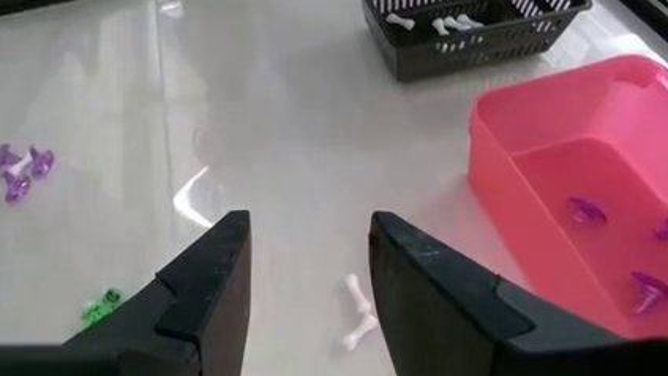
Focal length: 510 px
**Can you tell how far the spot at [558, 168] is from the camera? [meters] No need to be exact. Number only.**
0.37

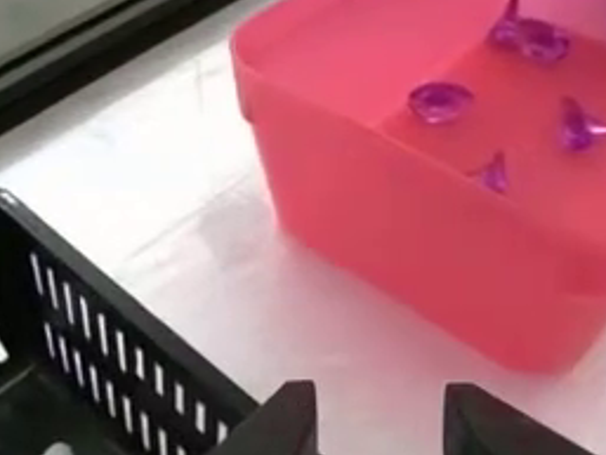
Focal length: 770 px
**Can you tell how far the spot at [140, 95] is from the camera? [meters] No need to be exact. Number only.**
0.31

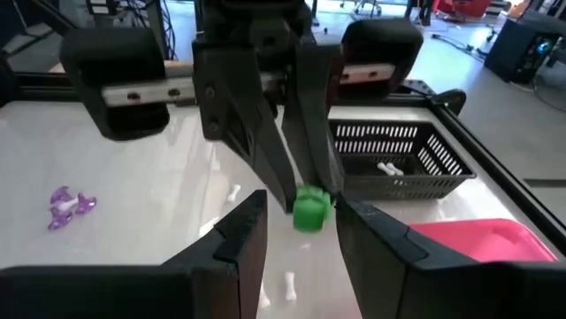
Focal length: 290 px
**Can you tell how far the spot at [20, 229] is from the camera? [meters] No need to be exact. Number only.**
0.28

